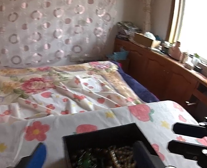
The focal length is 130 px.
viewer distance to the black open box at (105, 132): 19.4 cm
distance camera to the strawberry-print cloth at (10, 138): 19.2 cm
distance from camera to the surface at (141, 80): 177.3 cm
dist the surface at (187, 77) to the black open box at (105, 132): 131.8 cm
the surface at (166, 87) farther than the surface at (187, 77) by: 24.7 cm
